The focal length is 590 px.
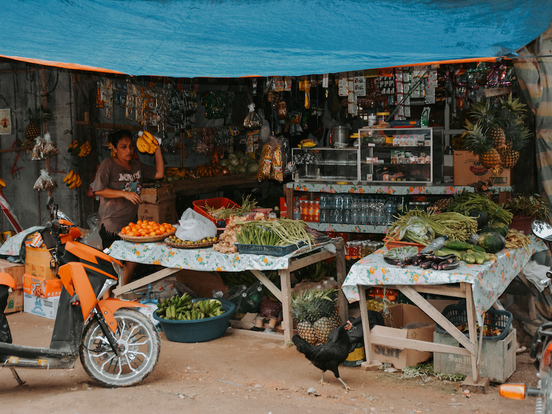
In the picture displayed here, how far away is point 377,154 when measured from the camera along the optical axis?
794 cm

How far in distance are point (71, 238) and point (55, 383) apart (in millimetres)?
1517

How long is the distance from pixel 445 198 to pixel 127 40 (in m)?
4.85

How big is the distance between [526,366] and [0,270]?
236 inches

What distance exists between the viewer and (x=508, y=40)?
4.22 metres

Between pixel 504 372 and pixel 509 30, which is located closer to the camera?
pixel 509 30

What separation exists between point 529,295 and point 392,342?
210 cm

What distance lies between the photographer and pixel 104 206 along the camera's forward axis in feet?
24.0

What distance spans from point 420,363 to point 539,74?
2993 mm

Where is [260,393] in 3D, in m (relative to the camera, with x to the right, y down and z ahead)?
(-0.13, 1.53, 4.82)

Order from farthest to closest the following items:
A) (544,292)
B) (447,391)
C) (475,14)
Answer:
(544,292) → (447,391) → (475,14)

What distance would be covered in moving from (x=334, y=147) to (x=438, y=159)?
141 centimetres

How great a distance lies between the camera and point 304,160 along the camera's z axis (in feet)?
27.5

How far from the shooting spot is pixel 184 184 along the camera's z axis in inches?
381

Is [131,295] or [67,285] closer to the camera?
[67,285]

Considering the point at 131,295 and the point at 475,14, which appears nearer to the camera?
the point at 475,14

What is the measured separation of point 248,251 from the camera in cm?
597

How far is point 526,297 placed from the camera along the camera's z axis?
6.64 meters

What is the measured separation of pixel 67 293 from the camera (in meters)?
4.83

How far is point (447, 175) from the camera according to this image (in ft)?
27.2

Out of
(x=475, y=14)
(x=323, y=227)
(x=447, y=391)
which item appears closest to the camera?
(x=475, y=14)

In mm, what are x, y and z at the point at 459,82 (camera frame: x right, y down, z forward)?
(2396, -1619, 7660)

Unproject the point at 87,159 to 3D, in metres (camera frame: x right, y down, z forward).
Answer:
(-2.76, -0.70, 8.68)
